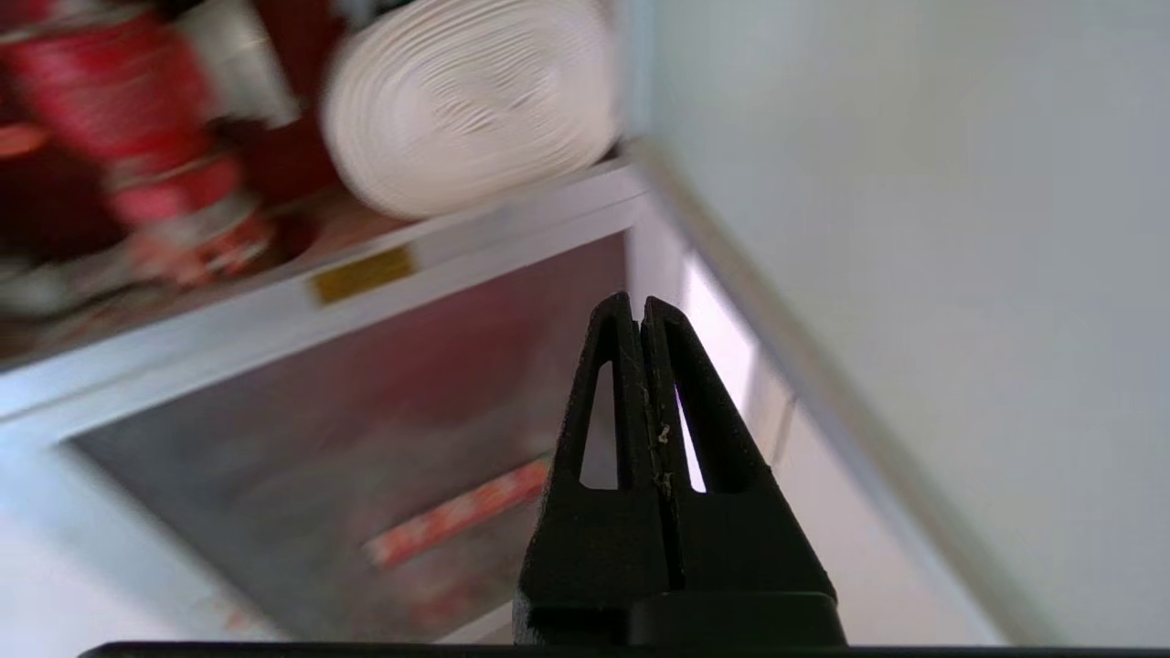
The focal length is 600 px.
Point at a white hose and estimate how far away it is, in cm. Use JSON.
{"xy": [473, 92], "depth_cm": 53.0}
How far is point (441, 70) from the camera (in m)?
0.509
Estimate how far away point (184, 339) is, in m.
0.501
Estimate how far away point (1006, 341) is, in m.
0.251
